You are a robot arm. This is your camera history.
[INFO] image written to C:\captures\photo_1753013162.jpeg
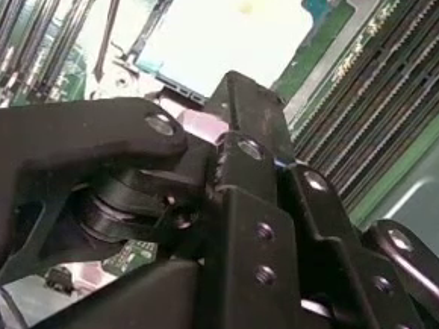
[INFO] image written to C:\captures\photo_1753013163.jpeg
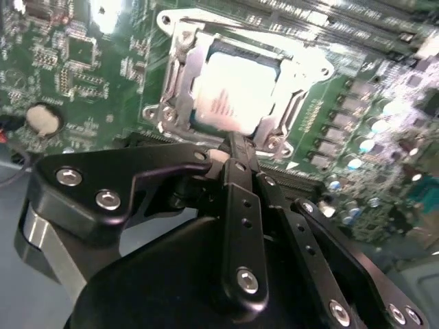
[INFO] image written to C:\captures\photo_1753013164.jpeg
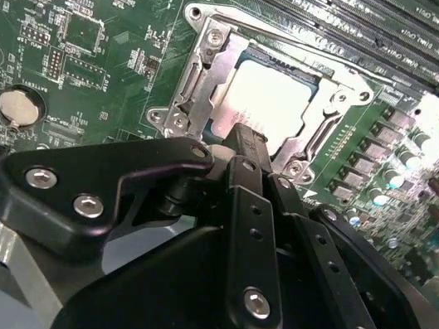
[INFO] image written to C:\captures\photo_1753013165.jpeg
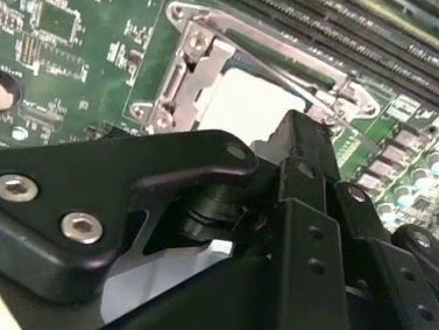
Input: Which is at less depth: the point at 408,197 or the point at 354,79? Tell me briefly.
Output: The point at 354,79 is the nearer one.
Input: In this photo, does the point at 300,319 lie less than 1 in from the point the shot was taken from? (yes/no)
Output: no
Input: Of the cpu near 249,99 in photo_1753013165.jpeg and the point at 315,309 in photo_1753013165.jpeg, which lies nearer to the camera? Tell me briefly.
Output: The point at 315,309 in photo_1753013165.jpeg is closer to the camera.
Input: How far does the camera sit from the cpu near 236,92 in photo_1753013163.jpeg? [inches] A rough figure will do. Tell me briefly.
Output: It's roughly 6 in from the lens.
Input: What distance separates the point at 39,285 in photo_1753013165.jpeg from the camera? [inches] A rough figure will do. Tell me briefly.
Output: Depth: 3 in.
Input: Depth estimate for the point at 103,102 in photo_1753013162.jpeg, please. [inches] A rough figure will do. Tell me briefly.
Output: Its depth is about 4 in.
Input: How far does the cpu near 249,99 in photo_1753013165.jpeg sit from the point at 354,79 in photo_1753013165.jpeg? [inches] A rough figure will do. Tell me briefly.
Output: The distance is about 2 in.
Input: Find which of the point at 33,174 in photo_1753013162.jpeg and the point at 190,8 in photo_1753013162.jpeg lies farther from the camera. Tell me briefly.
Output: I'd go with the point at 190,8 in photo_1753013162.jpeg.
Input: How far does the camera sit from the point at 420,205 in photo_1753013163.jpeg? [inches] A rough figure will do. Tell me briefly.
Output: Looks like 8 in.
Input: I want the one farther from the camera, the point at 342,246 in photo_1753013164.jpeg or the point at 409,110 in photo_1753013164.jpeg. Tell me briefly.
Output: The point at 409,110 in photo_1753013164.jpeg lies farther out.
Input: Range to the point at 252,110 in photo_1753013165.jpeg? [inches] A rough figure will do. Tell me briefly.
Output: That's 8 in.
